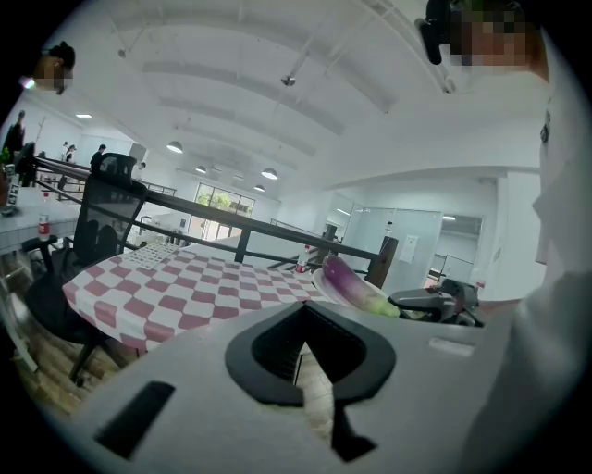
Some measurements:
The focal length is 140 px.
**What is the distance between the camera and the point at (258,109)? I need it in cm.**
289 cm.

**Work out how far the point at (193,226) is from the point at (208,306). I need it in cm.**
664 cm.

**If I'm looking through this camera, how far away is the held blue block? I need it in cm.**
No held blue block in this image.

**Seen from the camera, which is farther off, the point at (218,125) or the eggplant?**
The point at (218,125).

